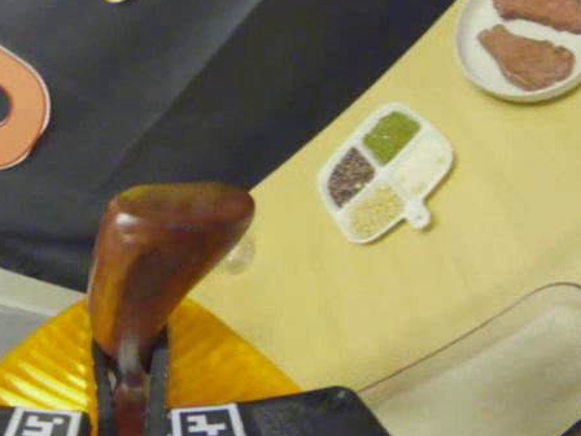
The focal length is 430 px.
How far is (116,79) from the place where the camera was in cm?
57.4

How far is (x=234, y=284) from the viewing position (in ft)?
2.09

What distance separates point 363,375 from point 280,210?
32.8cm

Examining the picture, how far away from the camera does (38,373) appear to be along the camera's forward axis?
8.6cm

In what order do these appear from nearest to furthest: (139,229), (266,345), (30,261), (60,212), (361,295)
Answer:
(139,229), (361,295), (266,345), (60,212), (30,261)

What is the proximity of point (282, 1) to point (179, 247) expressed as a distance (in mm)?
583

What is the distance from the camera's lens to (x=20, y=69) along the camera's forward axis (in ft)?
1.71

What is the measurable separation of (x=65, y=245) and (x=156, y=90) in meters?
0.46

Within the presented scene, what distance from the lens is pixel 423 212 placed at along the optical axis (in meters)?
0.45

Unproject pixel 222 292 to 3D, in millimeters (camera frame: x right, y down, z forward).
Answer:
(-98, 133, 643)

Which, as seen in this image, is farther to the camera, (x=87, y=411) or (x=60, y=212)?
(x=60, y=212)

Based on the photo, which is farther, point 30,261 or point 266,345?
point 30,261

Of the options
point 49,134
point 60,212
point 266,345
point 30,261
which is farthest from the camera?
point 30,261

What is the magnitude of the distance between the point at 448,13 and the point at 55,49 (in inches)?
24.69

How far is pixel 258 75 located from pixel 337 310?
0.41 m

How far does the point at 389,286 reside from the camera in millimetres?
453

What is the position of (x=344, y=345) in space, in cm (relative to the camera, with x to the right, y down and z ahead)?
(7.2, 16.2, 45.0)

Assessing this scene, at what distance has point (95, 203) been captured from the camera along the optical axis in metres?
0.72

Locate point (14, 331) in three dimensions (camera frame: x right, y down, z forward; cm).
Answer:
(-22.7, 13.1, 30.4)

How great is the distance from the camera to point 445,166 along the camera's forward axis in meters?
0.45

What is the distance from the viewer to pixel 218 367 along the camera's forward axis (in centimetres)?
10.4

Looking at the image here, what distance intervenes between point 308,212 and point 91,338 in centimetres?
50.6

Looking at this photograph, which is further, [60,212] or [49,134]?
[60,212]
